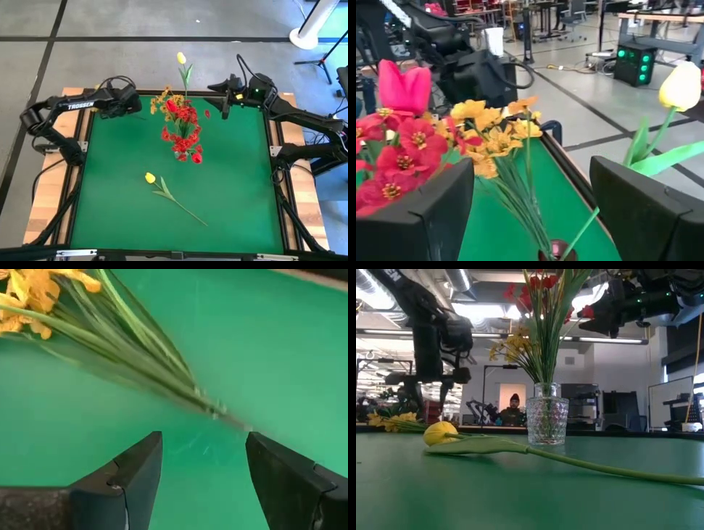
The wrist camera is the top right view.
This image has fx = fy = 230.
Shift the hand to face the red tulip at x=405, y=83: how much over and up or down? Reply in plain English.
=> Just 9.2 cm left and 2.4 cm up.
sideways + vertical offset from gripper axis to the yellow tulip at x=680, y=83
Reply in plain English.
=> 15.6 cm right and 2.0 cm up.
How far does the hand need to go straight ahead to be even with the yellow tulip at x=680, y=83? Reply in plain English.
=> 12.5 cm more.
